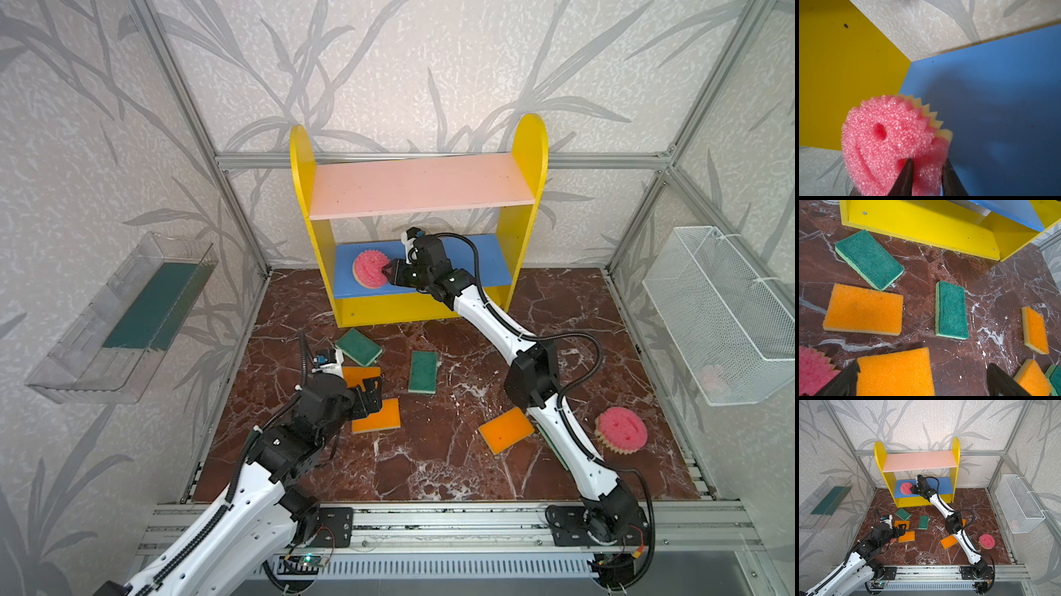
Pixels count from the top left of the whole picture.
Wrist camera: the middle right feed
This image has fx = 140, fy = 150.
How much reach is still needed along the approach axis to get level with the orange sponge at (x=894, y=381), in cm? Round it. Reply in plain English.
Looking down the gripper's axis, the fingertips are behind the orange sponge at (x=894, y=381) by 7 centimetres.

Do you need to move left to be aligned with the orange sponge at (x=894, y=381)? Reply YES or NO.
YES

